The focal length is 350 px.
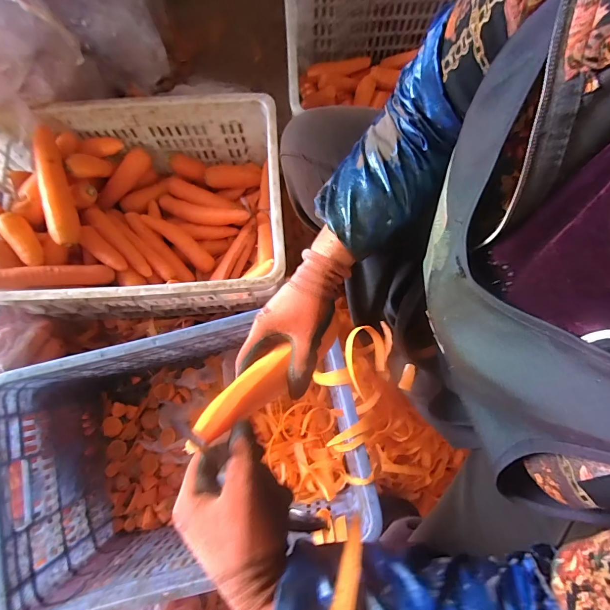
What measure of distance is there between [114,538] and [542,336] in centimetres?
84.1

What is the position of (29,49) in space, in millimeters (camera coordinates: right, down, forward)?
(-467, -432, 608)

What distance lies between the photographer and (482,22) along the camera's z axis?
22.9 centimetres

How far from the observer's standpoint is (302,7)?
812 mm

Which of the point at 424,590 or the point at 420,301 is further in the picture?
the point at 420,301

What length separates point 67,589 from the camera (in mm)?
531

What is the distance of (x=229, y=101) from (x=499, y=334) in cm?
64.6

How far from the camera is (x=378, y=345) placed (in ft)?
1.773

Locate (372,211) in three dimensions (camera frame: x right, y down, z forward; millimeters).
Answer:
(66, -91, 348)

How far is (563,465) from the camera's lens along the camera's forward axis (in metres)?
0.218

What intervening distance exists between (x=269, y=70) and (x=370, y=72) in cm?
32.5

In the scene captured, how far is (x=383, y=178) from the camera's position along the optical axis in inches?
13.60

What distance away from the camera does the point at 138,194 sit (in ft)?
2.546

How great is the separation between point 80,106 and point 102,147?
77 millimetres

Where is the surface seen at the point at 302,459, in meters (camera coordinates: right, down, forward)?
(-0.005, 0.296, 0.667)

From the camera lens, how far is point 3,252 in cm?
62.7

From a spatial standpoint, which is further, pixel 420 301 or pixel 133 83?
pixel 133 83

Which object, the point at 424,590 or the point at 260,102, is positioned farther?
the point at 260,102

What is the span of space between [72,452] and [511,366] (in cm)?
74.5

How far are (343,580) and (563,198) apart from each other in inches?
10.79

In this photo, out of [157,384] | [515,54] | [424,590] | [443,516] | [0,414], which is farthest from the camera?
[157,384]

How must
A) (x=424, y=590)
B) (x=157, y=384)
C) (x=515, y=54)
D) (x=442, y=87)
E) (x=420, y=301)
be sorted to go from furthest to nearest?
(x=157, y=384), (x=420, y=301), (x=442, y=87), (x=424, y=590), (x=515, y=54)

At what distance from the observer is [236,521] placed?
0.244 metres
